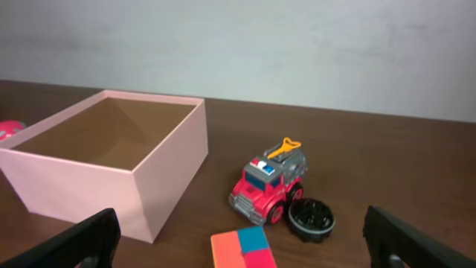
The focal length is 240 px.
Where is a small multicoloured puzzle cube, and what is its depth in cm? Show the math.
Location: (240, 246)
Edges: (213, 255), (269, 246)
Span in the image = sqrt((269 - 213)^2 + (255 - 246)^2) = 57 px
True span: about 4.9 cm
Depth = focal length * true span / span in the image = 240 * 4.9 / 57 = 20.6 cm
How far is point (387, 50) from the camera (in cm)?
50.0
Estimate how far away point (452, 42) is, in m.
0.461
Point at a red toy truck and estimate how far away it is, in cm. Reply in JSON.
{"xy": [268, 186], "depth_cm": 27.0}
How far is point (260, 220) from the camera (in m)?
0.273
